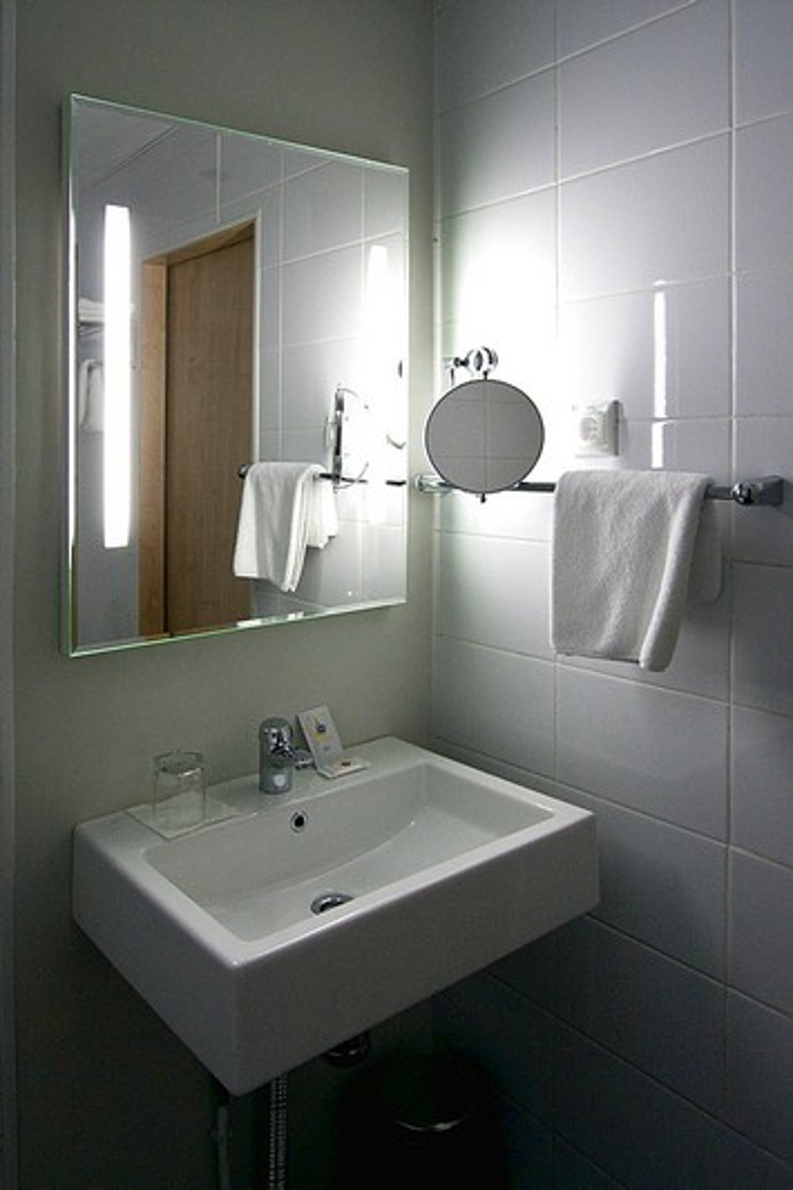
Input: In this picture, how far from the camera is the rectangular wall mirror seen at x=228, y=373? No need to be exact.
Output: 2.0m
Input: Please determine how far apart the white folded towel seen at x=631, y=561 and the flexible hose seen at x=278, y=1135 are. No need to be exact.
Output: 1.0m
Input: The point at x=492, y=699 is it farther from camera than the white folded towel seen at x=631, y=561?
Output: Yes
Input: How far off is the chrome towel bar from whoever took this picture? No need to be exact.
Output: 1.7m
Input: Which lies at the greater depth: the point at x=97, y=628 or the point at x=380, y=48?
Output: The point at x=380, y=48
Input: Give me the range from the camera to the flexible hose seen at x=278, y=1135. No need to be exact.
Output: 2.0m
